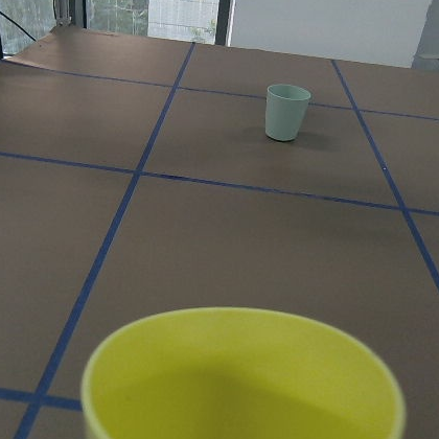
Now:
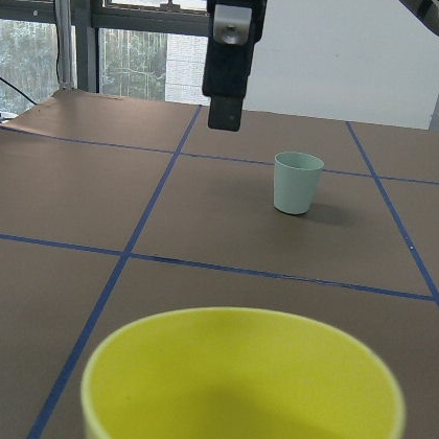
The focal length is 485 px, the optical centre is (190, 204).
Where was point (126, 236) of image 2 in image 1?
[137, 158]
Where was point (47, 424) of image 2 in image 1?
[91, 295]
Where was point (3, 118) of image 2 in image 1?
[5, 53]
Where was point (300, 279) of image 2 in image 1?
[288, 193]
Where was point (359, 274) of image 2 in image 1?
[338, 189]
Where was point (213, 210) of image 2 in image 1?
[211, 137]
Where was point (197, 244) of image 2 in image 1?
[198, 165]
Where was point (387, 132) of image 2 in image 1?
[369, 69]
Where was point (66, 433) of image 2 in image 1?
[106, 301]
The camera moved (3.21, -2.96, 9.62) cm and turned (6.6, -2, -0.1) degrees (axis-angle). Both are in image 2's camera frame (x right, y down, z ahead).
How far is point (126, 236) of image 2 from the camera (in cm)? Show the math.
In image 1: (137, 158)
Lens distortion: small
Without the rotation = (137, 158) rotated by (-6.6, 2, 0.1) degrees = (154, 214)
Parallax in x = 154 - 126 = 28 px
Pixels from centre = 154 - 190 = -36 px
Depth = (focal length * move right - pixels from centre * move ahead) / parallax = (485 * 3.21 - (-36) * 9.62) / 28 = (1556.85 - (-346.32)) / 28 = 1903.17 / 28 = 68.0 cm
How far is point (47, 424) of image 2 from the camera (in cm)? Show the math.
In image 1: (91, 295)
Lens distortion: small
Without the rotation = (91, 295) rotated by (-6.6, 2, 0.1) degrees = (106, 353)
Parallax in y = 353 - 424 = -71 px
Pixels from centre = 353 - 204 = 149 px
Depth = (focal length * move down - pixels from centre * move ahead) / parallax = (485 * (-2.96) - 149 * 9.62) / (-71) = (-1435.6 - 1433.38) / (-71) = -2868.98 / (-71) = 40.4 cm
